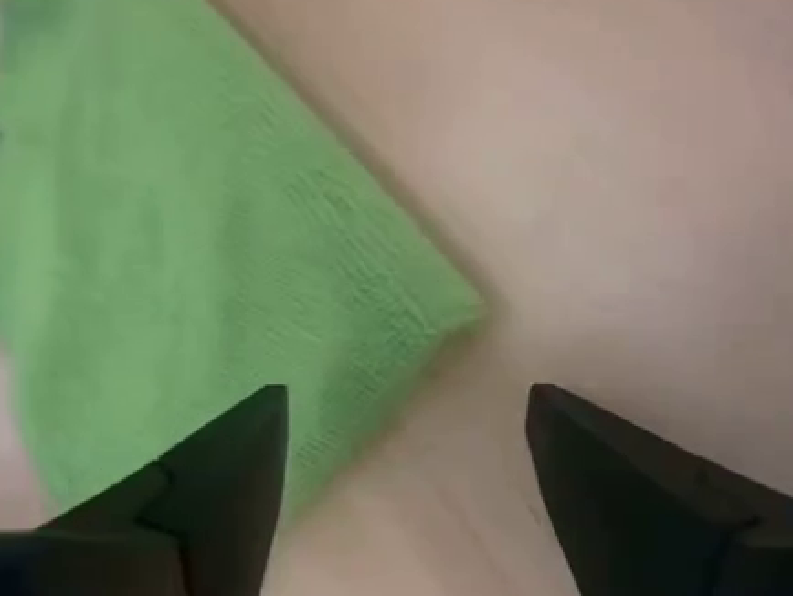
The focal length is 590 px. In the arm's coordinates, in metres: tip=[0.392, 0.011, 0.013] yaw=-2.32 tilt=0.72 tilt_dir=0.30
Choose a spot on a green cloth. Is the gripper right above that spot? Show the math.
Green cloth: at (192, 262)
Where the gripper would land: (470, 390)
Offset right in the image ≈ -0.088 m
Offset up in the image ≈ 0.029 m
Image right, in the arm's axes = (cos(yaw), sin(yaw)) = (cos(-2.32), sin(-2.32)) = (-0.681, -0.732)
Image up, in the arm's axes = (-sin(yaw), cos(yaw)) = (0.732, -0.681)
Move = offset right × image right + offset up × image up = -0.088 × (-0.681, -0.732) + 0.029 × (0.732, -0.681) = (0.081, 0.045) m
Target = tip + move = (0.392, 0.011) + (0.081, 0.045) = (0.473, 0.056) m
Length of the move = √(0.081² + 0.045²) = 0.093 m
Lined up (within 0.02 m)? 0.093 ≥ 0.02, so no
